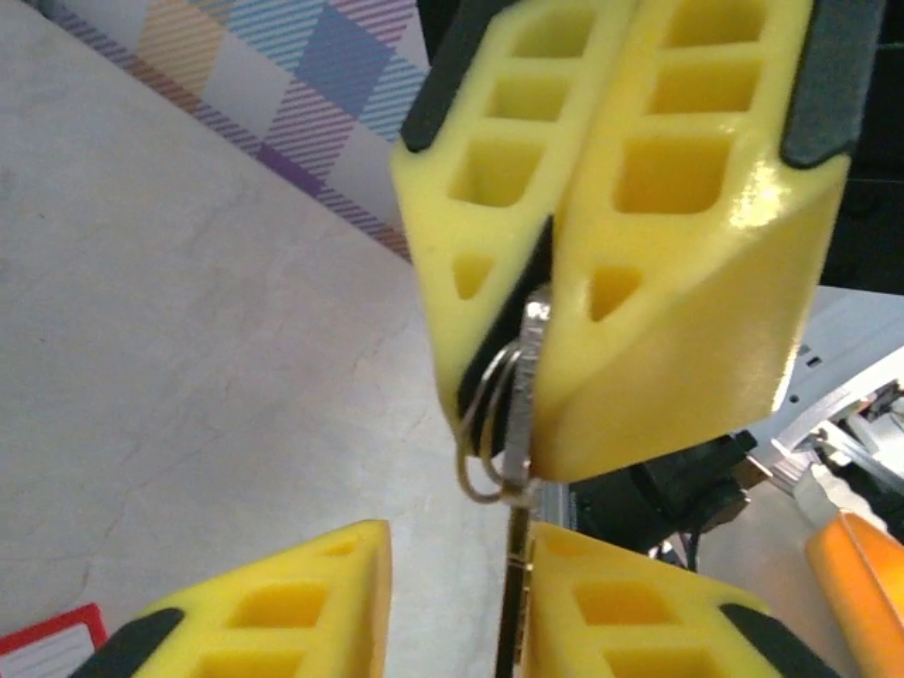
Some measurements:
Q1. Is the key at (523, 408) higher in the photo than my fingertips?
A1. yes

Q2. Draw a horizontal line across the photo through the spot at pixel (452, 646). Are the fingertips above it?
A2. yes

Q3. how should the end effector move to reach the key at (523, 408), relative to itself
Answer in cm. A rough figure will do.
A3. 1 cm right; 4 cm up; 2 cm back

